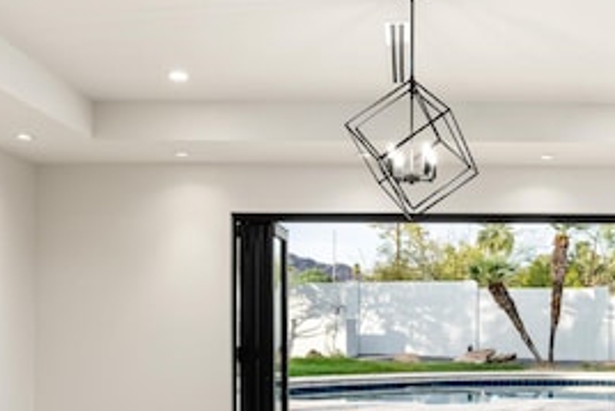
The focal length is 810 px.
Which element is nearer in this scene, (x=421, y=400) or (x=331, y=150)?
(x=331, y=150)

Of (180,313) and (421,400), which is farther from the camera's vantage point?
(421,400)

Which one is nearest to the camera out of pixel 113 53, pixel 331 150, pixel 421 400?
pixel 113 53

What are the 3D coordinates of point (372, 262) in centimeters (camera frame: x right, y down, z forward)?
(137, 120, 1679)

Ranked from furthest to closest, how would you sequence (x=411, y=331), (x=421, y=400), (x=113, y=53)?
(x=411, y=331) > (x=421, y=400) > (x=113, y=53)

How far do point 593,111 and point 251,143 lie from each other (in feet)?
7.27

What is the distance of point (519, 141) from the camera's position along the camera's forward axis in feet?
17.1

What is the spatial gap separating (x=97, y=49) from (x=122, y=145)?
46.3 inches

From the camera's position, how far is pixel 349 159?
587cm

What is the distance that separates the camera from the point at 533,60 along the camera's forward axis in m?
4.38

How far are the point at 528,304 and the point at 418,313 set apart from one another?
2118 mm

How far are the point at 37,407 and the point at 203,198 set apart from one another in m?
1.92

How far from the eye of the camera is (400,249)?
55.1ft

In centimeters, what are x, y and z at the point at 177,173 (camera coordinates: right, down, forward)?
(-92, -21, 618)

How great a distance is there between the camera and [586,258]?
1642 centimetres

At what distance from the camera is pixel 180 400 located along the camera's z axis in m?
5.95

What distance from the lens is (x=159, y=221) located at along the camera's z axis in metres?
6.16

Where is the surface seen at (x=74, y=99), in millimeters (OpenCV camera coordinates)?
(-1376, -607, 5259)

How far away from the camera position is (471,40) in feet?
13.5

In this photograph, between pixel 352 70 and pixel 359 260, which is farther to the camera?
pixel 359 260

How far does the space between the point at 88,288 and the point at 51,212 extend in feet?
2.01

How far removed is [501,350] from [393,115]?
10.8 metres

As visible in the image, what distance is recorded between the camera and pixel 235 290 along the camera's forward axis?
607 centimetres
